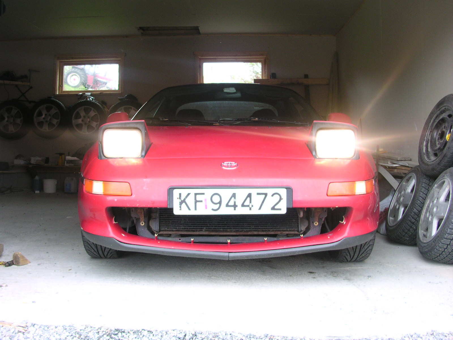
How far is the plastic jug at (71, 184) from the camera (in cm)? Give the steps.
Edge pixels: (70, 176), (70, 193)
Real size ≈ 28.2 cm
Apparent size = 193 - 176 = 17 px
Focal length ≈ 480 px
Distance from the camera = focal length × real size / apparent size = 480 × 28.2 / 17 = 796.2 cm
